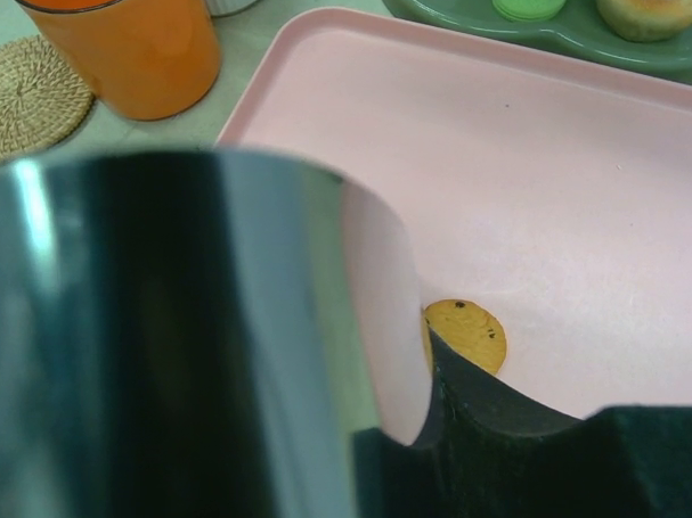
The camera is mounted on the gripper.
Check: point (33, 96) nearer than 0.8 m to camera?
yes

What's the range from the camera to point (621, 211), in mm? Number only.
255

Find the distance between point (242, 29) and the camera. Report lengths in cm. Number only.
33.0

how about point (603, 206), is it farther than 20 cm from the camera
yes

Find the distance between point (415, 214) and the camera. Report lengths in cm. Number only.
26.6

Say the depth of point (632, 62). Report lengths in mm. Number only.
279

